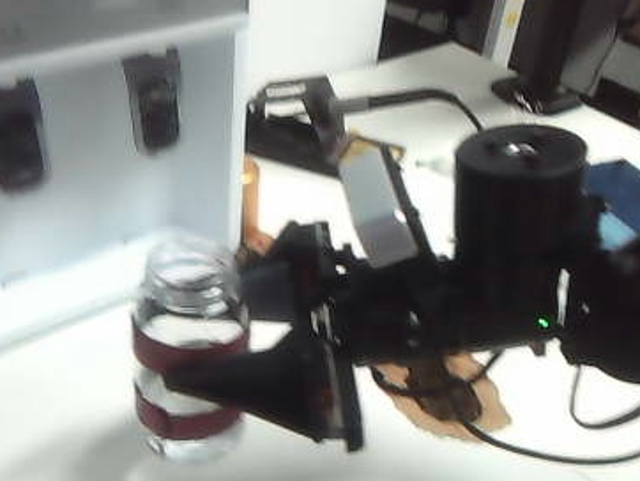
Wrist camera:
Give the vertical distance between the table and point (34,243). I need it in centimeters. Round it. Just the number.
5
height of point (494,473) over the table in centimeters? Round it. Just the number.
0
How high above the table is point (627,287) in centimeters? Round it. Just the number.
21
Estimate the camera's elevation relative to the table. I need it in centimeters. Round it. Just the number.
43
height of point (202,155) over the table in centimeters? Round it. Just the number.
10
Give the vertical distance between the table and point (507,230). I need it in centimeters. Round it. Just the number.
23
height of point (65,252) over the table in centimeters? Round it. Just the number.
3
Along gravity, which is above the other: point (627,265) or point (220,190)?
point (627,265)
